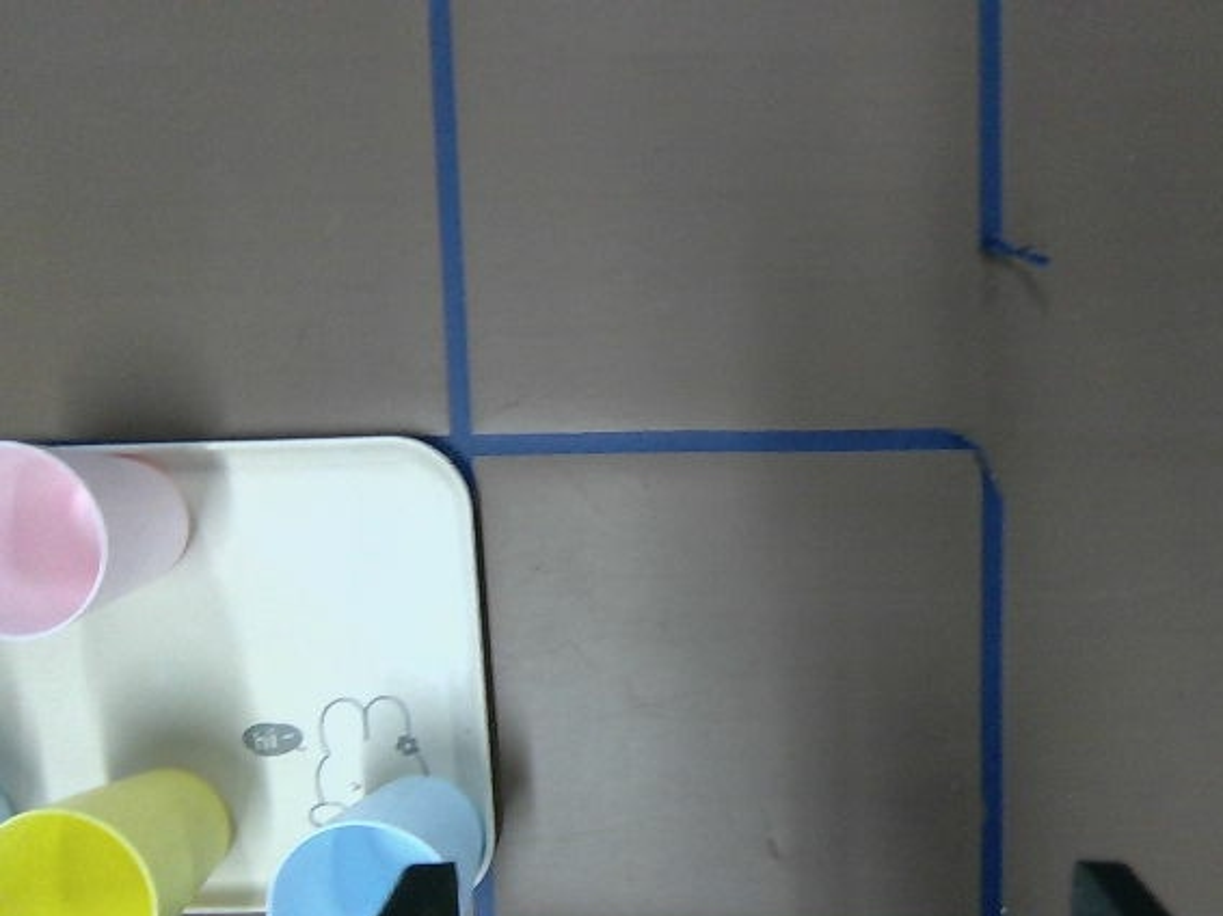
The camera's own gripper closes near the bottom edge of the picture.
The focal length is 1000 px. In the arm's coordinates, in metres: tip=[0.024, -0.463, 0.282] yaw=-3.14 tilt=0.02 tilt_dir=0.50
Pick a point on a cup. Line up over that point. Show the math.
Cup: pixel (102, 865)
Spot straight below the gripper: (736, 576)
Offset right in the picture ≈ -0.264 m
Offset up in the picture ≈ -0.110 m
Picture right, in the arm's axes = (cos(yaw), sin(yaw)) = (cos(-3.14), sin(-3.14)) = (-1.000, -0.002)
Picture up, in the arm's axes = (-sin(yaw), cos(yaw)) = (0.002, -1.000)
Move = offset right × picture right + offset up × picture up = -0.264 × (-1.000, -0.002) + (-0.110) × (0.002, -1.000) = (0.264, 0.111) m
Goal = tip + move = (0.024, -0.463) + (0.264, 0.111) = (0.288, -0.352) m
Distance to move = √(0.264² + 0.111²) = 0.286 m
Already lined up (within 0.02 m)? 0.286 ≥ 0.02, so no
